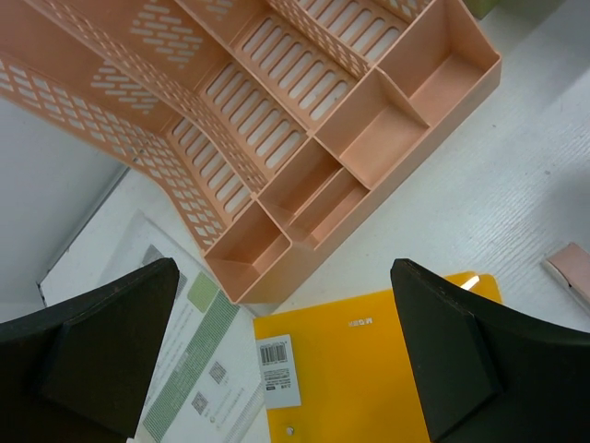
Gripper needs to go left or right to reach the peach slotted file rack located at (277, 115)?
left
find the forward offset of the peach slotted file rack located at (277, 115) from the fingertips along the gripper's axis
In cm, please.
31 cm
